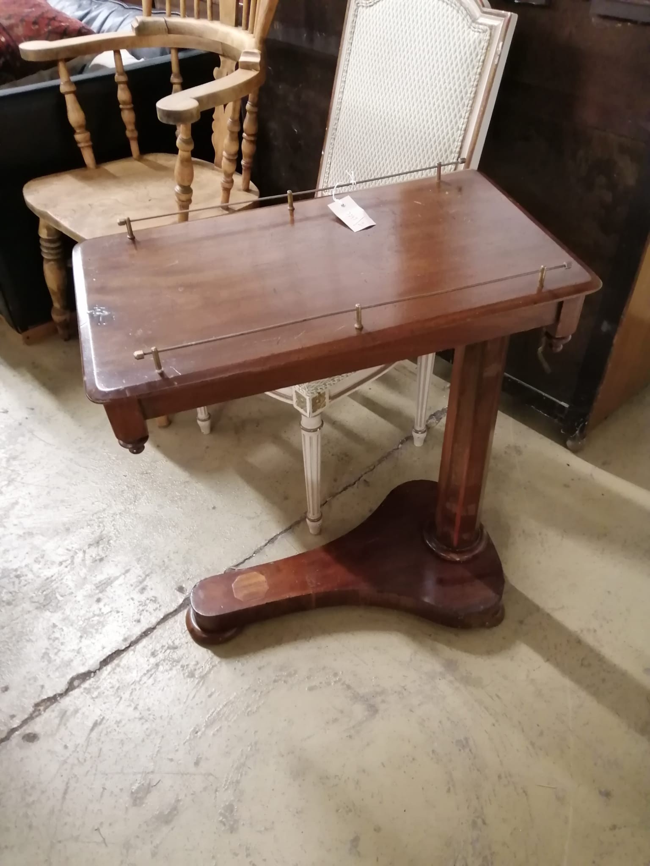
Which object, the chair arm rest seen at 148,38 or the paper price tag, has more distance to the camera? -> The chair arm rest
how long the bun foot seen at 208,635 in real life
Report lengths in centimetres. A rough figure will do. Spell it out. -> Nine centimetres
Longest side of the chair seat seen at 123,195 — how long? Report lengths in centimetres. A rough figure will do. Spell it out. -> Fifty-one centimetres
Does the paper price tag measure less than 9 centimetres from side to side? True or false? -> True
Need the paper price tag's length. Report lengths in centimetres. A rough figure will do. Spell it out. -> Seven centimetres
